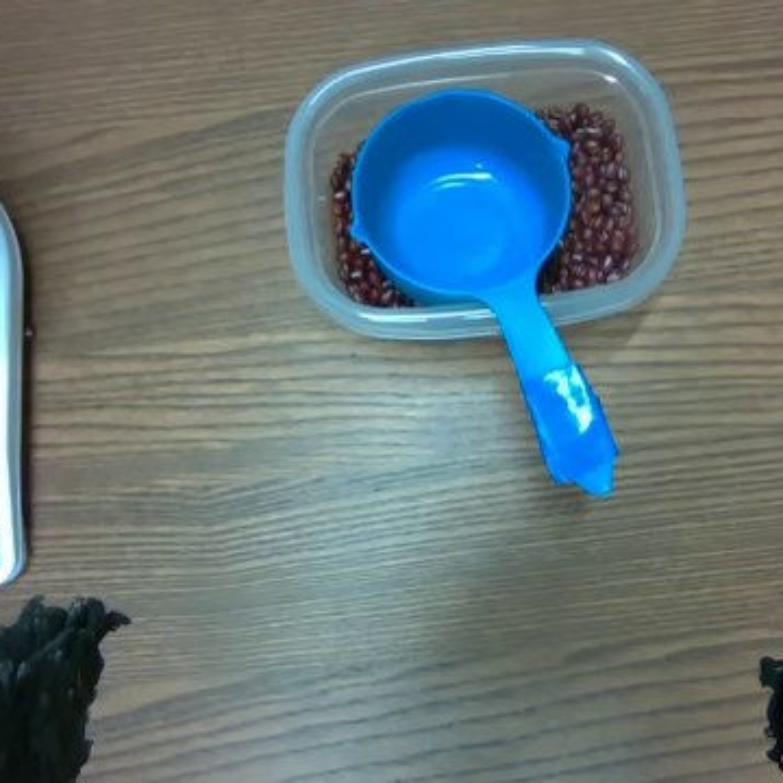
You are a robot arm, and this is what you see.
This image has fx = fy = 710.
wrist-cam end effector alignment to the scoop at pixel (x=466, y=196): Right: 0.007 m / up: 0.016 m
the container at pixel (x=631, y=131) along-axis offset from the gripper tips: 0.253 m
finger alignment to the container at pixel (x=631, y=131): Right: 0.078 m / up: 0.045 m
